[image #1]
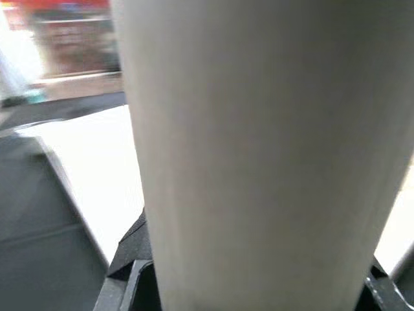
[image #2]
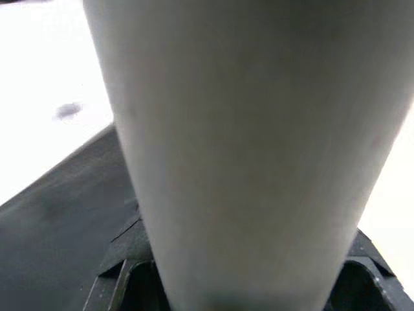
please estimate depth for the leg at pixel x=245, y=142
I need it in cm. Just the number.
4.1
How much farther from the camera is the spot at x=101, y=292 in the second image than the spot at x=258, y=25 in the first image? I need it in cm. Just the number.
2.2
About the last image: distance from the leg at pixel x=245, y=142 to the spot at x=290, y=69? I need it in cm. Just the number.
1.2
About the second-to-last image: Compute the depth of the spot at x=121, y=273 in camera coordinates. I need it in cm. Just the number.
6.3
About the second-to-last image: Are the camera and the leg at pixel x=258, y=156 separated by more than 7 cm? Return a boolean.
False
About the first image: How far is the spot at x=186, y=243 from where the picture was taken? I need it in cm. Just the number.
5.4
